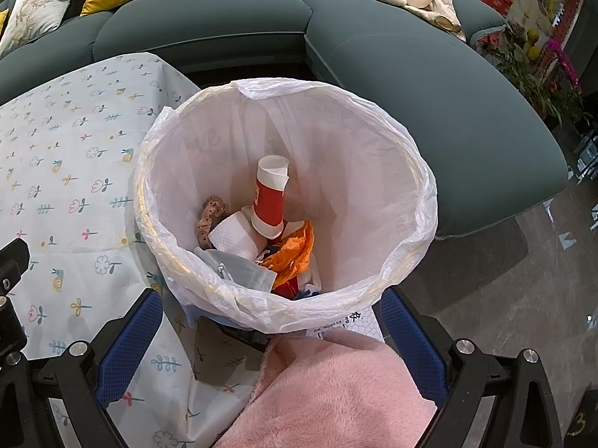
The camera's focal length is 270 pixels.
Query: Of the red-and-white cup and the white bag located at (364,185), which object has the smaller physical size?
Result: red-and-white cup
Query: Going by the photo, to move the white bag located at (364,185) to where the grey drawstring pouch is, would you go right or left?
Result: left
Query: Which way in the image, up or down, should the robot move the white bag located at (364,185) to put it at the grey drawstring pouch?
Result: down
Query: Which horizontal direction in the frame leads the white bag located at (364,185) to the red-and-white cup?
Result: left
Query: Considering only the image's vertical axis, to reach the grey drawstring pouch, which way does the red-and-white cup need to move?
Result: down
